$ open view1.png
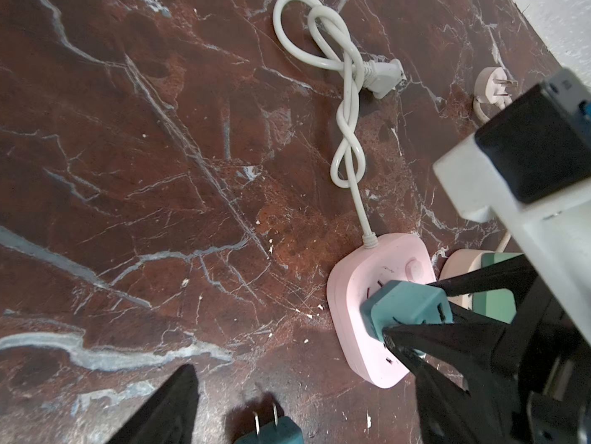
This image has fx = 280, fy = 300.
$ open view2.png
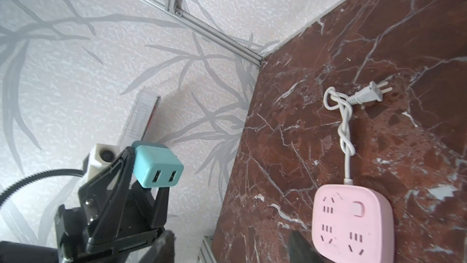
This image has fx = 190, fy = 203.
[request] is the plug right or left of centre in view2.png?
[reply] Right
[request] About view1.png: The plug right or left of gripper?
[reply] Right
